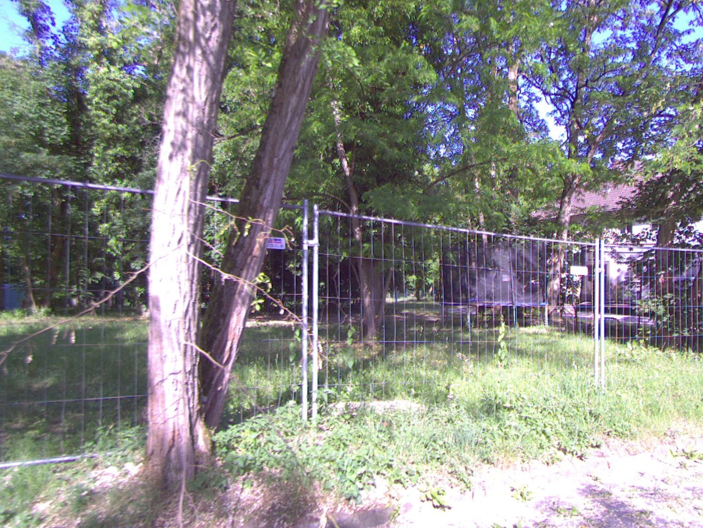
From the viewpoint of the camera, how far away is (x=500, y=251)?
15066mm

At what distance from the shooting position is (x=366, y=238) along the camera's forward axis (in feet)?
33.3

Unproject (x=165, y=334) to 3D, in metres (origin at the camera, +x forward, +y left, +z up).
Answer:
(2.89, 1.04, -0.38)

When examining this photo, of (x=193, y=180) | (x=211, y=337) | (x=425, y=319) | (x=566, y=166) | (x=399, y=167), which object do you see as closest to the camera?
(x=193, y=180)

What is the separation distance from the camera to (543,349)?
31.6 ft

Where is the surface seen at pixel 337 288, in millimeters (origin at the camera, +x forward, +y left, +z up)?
(27704, 735, -1294)

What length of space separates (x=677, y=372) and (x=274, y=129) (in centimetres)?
606

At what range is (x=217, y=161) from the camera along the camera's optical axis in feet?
60.3

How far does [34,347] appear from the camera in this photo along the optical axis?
9047 mm

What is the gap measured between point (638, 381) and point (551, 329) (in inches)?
328

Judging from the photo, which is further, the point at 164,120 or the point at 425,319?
the point at 425,319

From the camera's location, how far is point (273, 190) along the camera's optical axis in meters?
3.75

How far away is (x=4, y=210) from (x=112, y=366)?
608 inches

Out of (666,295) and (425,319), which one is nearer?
(666,295)

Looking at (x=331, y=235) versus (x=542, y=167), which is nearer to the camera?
(x=542, y=167)

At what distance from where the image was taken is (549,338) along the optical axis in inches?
427

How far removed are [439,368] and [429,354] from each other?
165cm

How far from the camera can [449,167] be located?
1048cm

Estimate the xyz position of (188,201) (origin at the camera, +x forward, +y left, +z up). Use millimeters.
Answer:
(2831, 889, 326)

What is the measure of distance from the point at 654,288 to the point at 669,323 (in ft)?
2.49

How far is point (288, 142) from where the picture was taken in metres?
3.78

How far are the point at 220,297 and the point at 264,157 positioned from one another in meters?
0.98

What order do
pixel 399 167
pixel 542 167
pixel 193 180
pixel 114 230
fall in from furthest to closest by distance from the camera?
pixel 114 230 → pixel 399 167 → pixel 542 167 → pixel 193 180
